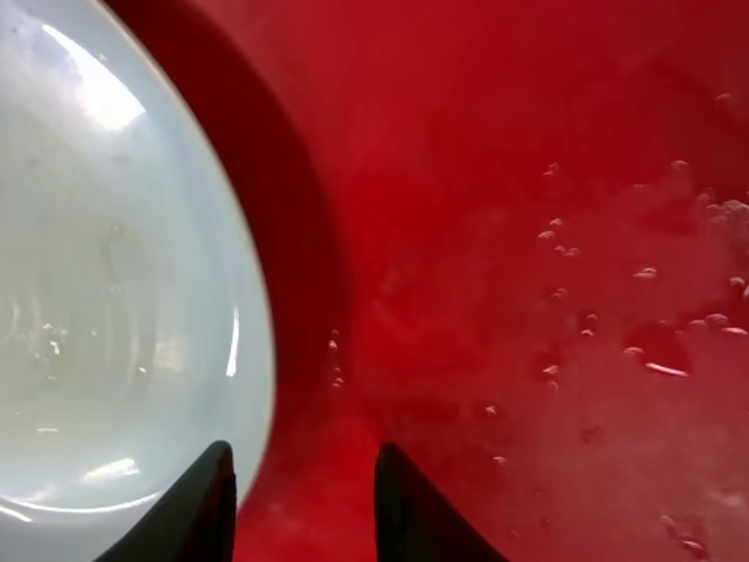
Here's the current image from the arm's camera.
Does the TCP fall short of the tray at (557, 234) after 10 mm along its heading? Answer yes or no.
Answer:
yes
Does the TCP fall short of the plate at (13, 267) after 60 mm along its heading? Answer yes or no.
Answer:
no
Which way is the plate at (13, 267) from the fingertips, left or right, and how far (millimeters)?
Answer:
left by 76 mm
Relative to where the hand is now, is the tray at (557, 234) left or right?
Answer:
right
In the wrist-mounted camera's picture, how far above or below the tool's aim does the plate at (13, 267) appear (millimeters)?
Answer:
up by 19 mm
